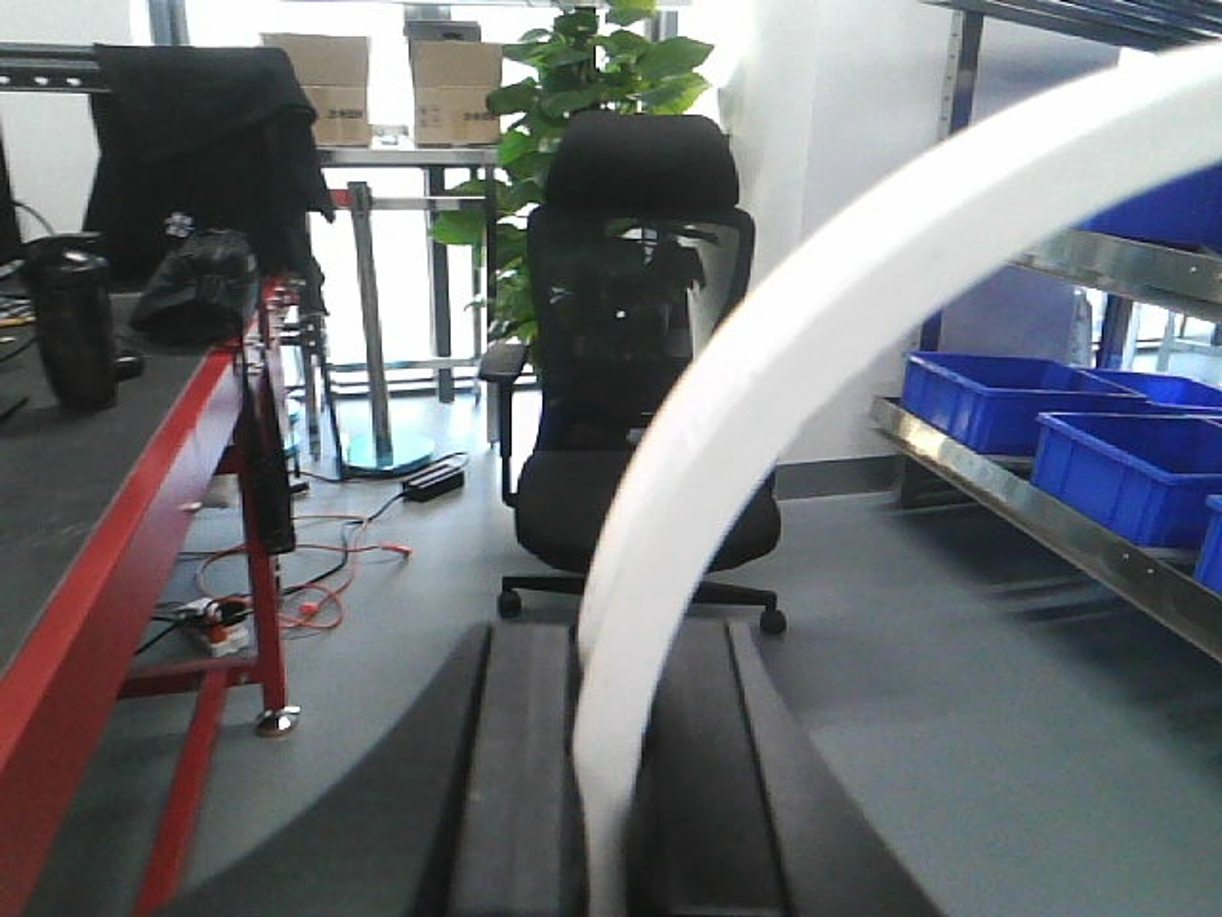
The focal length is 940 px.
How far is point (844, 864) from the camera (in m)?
0.070
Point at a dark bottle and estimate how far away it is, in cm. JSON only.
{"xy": [75, 325], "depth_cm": 108.0}
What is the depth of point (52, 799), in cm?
61.7
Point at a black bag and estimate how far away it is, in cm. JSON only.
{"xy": [193, 287], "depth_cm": 136.2}
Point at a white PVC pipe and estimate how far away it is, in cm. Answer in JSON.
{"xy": [900, 228], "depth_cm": 7.4}
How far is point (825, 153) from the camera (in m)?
2.264
